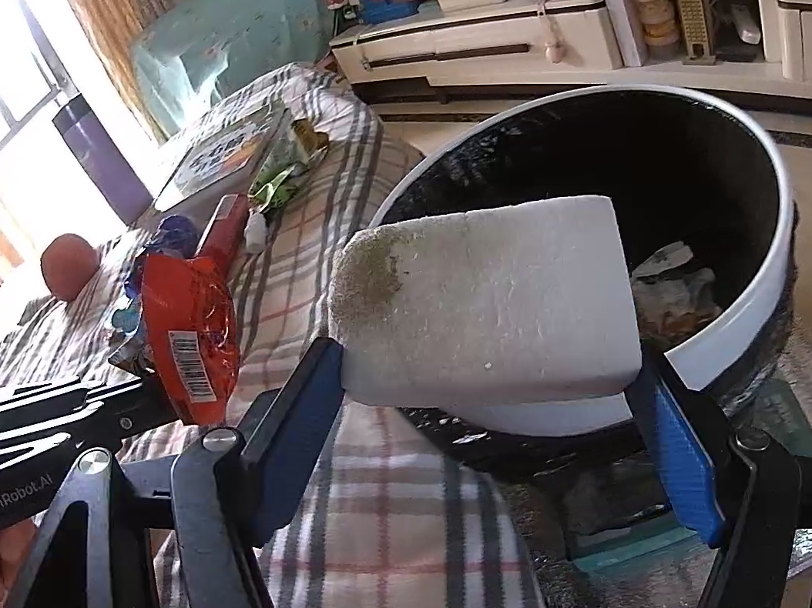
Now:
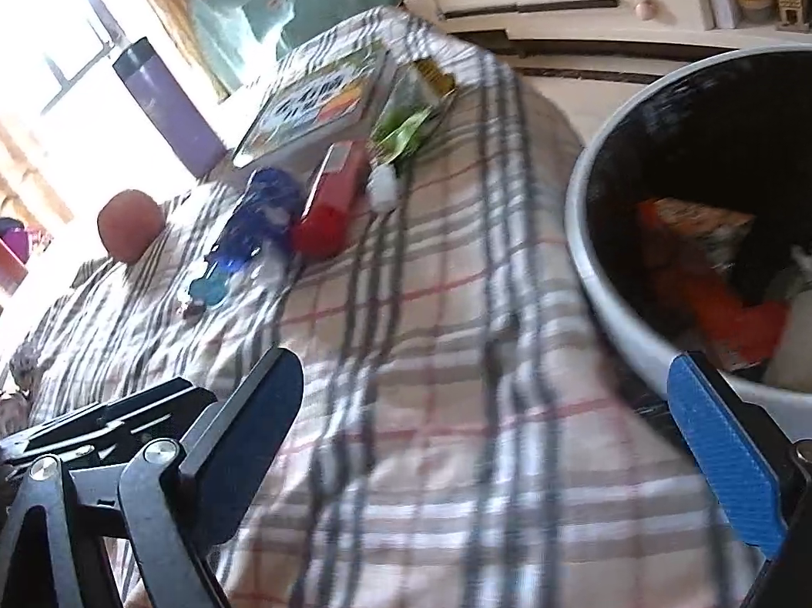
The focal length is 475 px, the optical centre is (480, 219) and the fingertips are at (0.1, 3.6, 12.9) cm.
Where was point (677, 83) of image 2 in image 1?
[483, 132]
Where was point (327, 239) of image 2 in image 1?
[213, 276]
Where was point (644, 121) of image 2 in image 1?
[449, 169]
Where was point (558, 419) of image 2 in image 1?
[344, 406]
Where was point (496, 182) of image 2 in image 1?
[333, 226]
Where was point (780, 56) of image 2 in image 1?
[590, 99]
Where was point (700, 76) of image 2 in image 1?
[507, 124]
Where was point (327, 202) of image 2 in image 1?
[214, 245]
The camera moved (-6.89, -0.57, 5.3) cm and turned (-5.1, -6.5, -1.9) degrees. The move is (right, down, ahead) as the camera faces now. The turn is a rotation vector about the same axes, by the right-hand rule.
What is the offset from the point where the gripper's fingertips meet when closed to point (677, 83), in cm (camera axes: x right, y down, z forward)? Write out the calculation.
Same point in image 1: (483, 132)
Lens distortion: too large to triangulate
Estimated depth: about 23.4 cm
Right of the camera: about 10.7 cm
Down from the camera: about -7.4 cm
From the fingertips = (right, down, depth) - fingertips = (10.7, -7.4, 23.4) - (0.1, 3.6, 12.9) = (10.6, -11.0, 10.5) cm
Between the fingers? no
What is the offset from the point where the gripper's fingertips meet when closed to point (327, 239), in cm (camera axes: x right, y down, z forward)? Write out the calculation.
Same point in image 1: (213, 276)
Lens distortion: too large to triangulate
Estimated depth: about 27.6 cm
Right of the camera: about -9.2 cm
Down from the camera: about 1.2 cm
From the fingertips = (right, down, depth) - fingertips = (-9.2, 1.2, 27.6) - (0.1, 3.6, 12.9) = (-9.3, -2.4, 14.7) cm
Between the fingers? no
